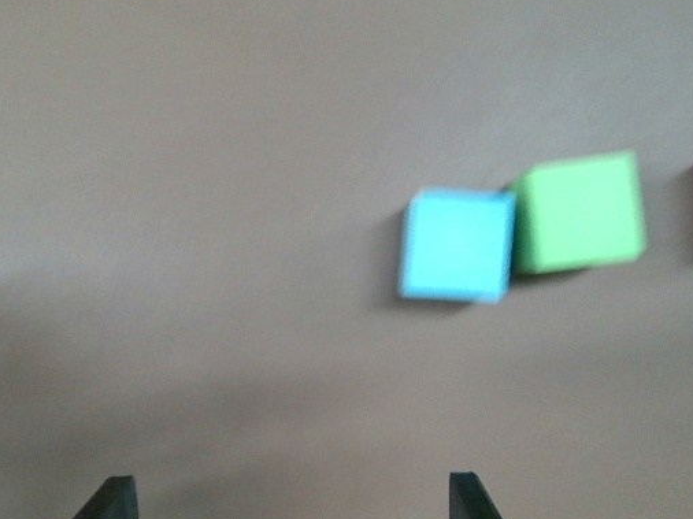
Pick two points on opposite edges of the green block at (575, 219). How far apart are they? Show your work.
Real size ≈ 6.4 cm
Edges: (568, 160), (582, 268)
Apparent size = √((582 - 568)² + (268 - 160)²) = 109 px
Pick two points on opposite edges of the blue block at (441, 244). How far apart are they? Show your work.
Real size ≈ 6.3 cm
Edges: (403, 242), (511, 248)
Apparent size = √((511 - 403)² + (248 - 242)²) = 108 px
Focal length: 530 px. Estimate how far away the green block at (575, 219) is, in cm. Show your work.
Depth = focal length · real size / apparent size = 530 · 6.4 / 109 = 31.1 cm
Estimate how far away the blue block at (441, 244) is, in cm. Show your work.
Depth = focal length · real size / apparent size = 530 · 6.3 / 108 = 30.9 cm
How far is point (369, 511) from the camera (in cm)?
38.3
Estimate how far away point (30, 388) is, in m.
0.40
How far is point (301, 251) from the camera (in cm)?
38.3
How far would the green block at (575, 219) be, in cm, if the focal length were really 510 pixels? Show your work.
Depth = focal length · real size / apparent size = 510 · 6.4 / 109 = 29.9 cm
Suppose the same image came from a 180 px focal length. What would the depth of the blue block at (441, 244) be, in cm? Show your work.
Depth = focal length · real size / apparent size = 180 · 6.3 / 108 = 10.5 cm
